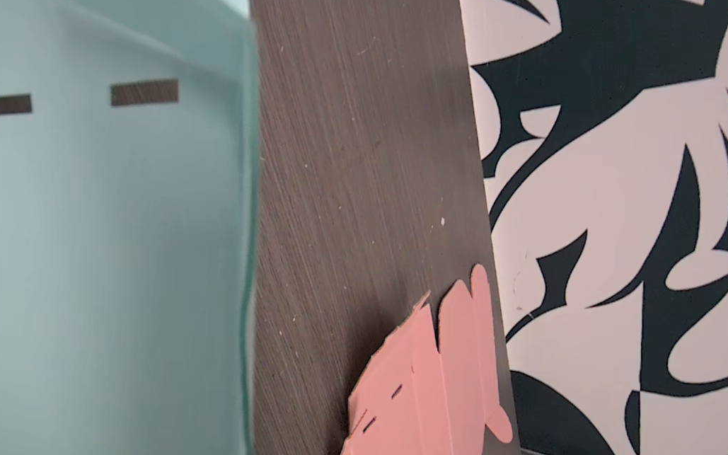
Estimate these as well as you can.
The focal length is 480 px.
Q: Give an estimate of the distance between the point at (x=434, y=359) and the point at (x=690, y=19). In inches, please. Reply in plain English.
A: Taking depth into account, the point at (x=434, y=359) and the point at (x=690, y=19) are 13.2 in apart.
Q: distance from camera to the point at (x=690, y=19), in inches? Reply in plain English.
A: The point at (x=690, y=19) is at a depth of 19.1 in.
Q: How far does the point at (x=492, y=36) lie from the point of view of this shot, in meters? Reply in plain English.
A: Looking through the camera, the point at (x=492, y=36) is about 0.544 m away.
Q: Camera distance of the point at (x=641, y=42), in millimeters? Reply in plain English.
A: From the viewpoint of this photo, the point at (x=641, y=42) is 503 mm away.
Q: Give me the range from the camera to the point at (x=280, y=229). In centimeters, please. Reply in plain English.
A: In this image, the depth of the point at (x=280, y=229) is roughly 28.6 cm.
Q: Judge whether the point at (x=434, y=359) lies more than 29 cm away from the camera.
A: yes
